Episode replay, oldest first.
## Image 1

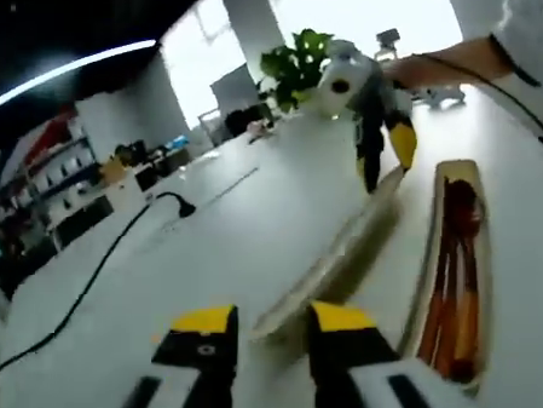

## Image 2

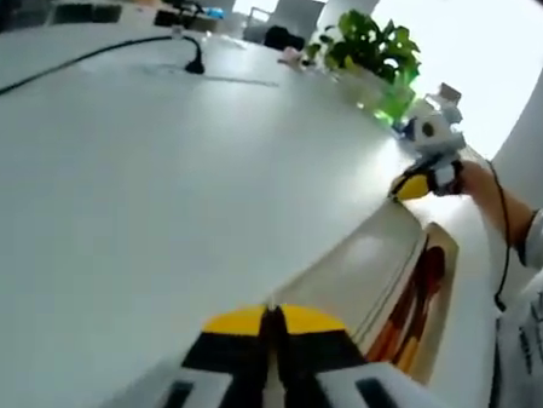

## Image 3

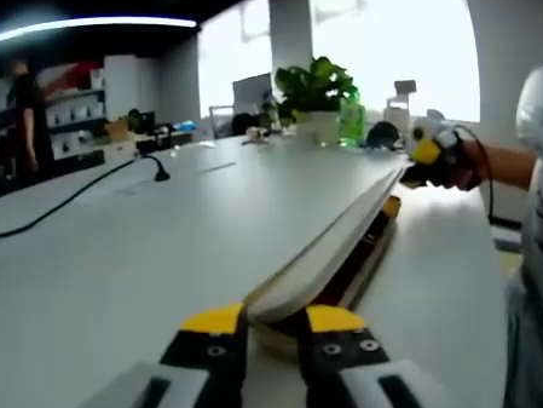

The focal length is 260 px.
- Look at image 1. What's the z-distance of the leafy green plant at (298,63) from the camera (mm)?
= 836
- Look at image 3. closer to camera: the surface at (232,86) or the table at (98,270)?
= table at (98,270)
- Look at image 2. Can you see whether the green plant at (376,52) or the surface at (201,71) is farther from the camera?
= green plant at (376,52)
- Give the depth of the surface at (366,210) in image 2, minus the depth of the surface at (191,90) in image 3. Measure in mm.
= -3945
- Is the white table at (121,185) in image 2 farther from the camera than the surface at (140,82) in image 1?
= no
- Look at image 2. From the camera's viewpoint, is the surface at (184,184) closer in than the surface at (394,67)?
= yes
